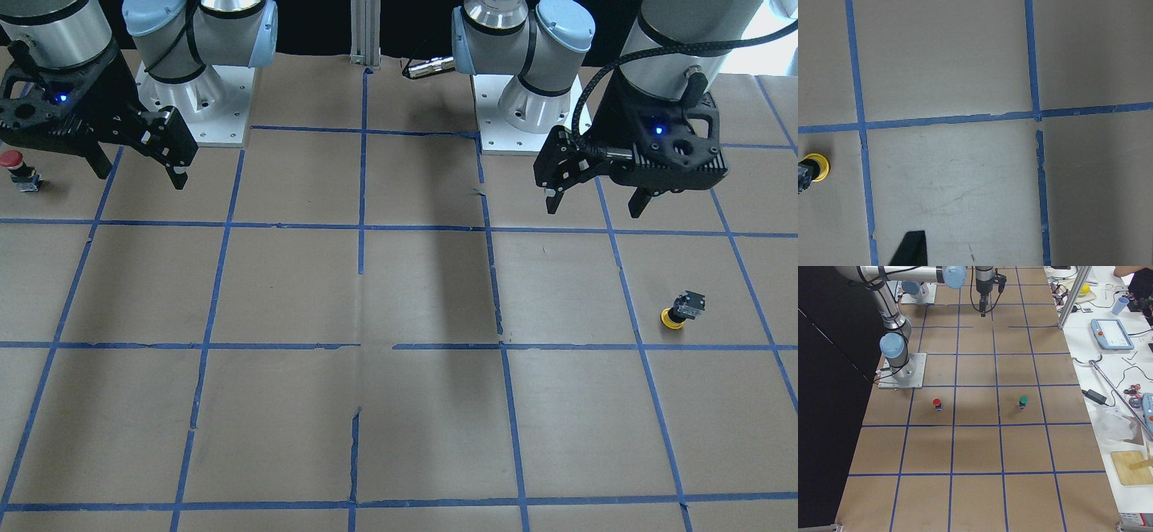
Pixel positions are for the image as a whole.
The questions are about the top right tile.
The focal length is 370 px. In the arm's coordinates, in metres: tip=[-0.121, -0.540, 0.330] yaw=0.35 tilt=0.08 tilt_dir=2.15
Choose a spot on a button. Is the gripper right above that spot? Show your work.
Button: at (825, 165)
Where the gripper would land: (1024, 135)
Gap right in the picture ~ -0.275 m
Gap up in the picture ~ -0.036 m
Picture right, in the arm's axes = (cos(yaw), sin(yaw)) = (cos(0.35), sin(0.35)) = (0.939, 0.343)
Picture up, in the arm's axes = (-sin(yaw), cos(yaw)) = (-0.343, 0.939)
Move = gap right * picture right + gap up * picture up = -0.275 * (0.939, 0.343) + (-0.036) * (-0.343, 0.939) = (-0.246, -0.128) m
Target = tip + move = (-0.121, -0.540) + (-0.246, -0.128) = (-0.367, -0.668) m
Distance to move = sqrt((-0.246)**2 + (-0.128)**2) = 0.277 m
Lined up (within 0.02 m)? 0.277 >= 0.02, so no
